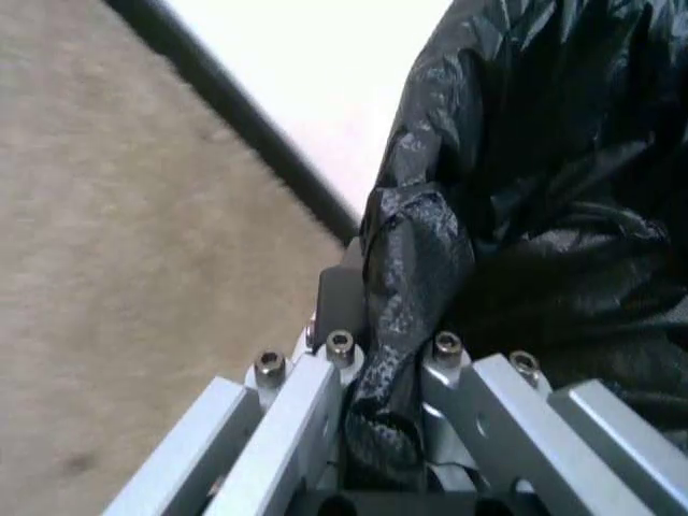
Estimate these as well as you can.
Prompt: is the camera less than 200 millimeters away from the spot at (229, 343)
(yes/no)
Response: No

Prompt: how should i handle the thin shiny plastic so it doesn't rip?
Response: grip gently and don't yank it

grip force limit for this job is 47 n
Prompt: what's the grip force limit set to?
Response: 47 n

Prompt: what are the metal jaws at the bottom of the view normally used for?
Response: they're used for gripping and holding things.

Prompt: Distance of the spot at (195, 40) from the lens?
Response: Around 382 millimeters

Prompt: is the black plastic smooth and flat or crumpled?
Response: it's crumpled, with lots of wrinkles and folds.

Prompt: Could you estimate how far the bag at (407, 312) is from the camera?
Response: Around 98 millimeters

